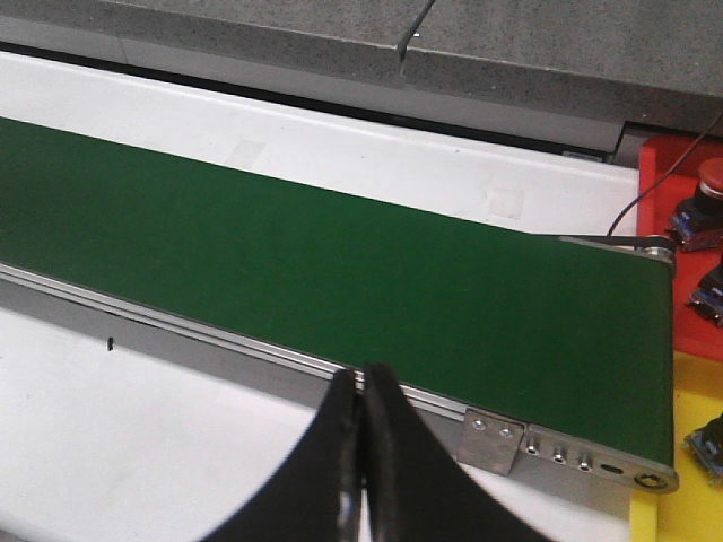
**Range to point (54,108)?**
~65.7 centimeters

**camera to point (98,207) longer than camera to point (597,388)?**
yes

**What distance separates point (418,308) from the camera?**
~37.0 centimeters

